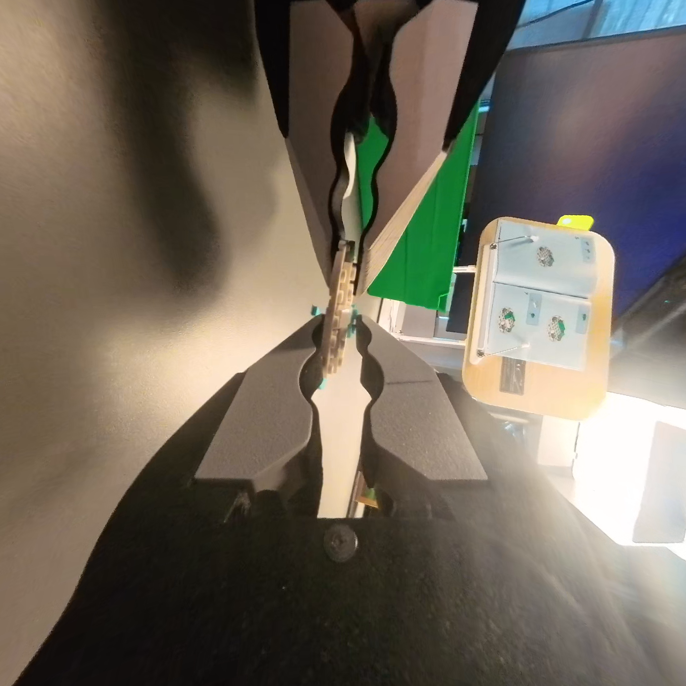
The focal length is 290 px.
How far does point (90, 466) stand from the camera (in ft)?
0.301

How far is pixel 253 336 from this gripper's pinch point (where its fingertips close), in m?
0.052

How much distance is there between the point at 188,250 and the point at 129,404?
6.1cm

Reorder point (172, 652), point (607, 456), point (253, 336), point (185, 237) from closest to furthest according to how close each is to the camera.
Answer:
point (172, 652) → point (185, 237) → point (253, 336) → point (607, 456)

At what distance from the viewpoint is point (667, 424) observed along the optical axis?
0.400m

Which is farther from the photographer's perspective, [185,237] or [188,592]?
[185,237]

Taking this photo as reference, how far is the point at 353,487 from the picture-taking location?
0.477 metres

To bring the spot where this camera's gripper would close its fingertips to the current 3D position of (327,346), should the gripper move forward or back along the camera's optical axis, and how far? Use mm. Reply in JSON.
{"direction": "back", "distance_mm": 31}

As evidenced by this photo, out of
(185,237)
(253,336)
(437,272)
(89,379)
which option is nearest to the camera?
(89,379)

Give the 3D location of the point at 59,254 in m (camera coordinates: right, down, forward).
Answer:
(-0.076, -0.024, 0.077)

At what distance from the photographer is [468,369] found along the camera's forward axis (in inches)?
19.07

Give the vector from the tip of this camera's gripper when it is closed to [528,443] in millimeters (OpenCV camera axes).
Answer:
(453, 258, 547)

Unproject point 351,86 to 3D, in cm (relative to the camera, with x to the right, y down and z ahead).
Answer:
(0.3, -9.6, 10.8)

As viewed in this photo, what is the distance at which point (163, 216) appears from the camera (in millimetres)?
103

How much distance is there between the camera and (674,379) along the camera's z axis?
285.6 centimetres

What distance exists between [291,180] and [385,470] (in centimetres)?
17.5

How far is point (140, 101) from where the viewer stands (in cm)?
9.0

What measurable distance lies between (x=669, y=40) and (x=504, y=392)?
1211 mm

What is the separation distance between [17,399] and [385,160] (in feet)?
0.439

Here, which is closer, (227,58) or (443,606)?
(443,606)

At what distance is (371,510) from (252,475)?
0.883m

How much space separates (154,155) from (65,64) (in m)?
0.026

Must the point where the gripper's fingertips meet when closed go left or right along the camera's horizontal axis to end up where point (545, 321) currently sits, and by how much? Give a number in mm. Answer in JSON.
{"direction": "right", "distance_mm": 347}

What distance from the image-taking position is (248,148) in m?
0.138

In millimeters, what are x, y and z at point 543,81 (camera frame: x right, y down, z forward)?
(674, -878, 969)

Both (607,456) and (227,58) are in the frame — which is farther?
(607,456)

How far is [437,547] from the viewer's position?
1.94 inches
